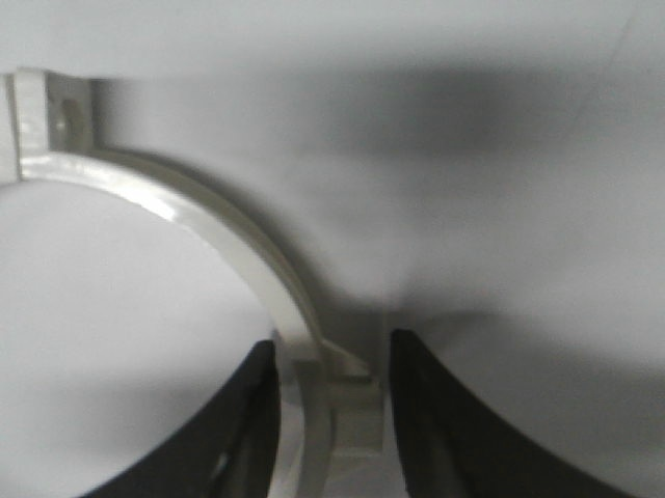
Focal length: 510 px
The spot at (94, 292) is at a depth of 12 cm.
Between the spot at (441, 104) and the spot at (569, 111), the distance is 3 cm.
The distance from the camera to the spot at (557, 137) is 12 cm.
From where the picture was taken, the spot at (615, 132) is about 12 cm away.
The z-distance from the camera to the spot at (583, 285) is 13 cm.
A straight line from the spot at (583, 285) to the spot at (368, 299) would be 5 cm long.
The camera sees the spot at (368, 299) at a depth of 12 cm.
The spot at (569, 111) has a depth from the camera of 12 cm.
